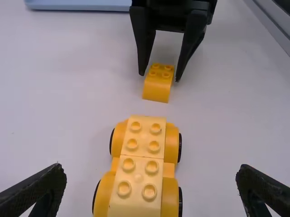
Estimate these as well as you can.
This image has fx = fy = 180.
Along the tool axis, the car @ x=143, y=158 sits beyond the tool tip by 3 cm.
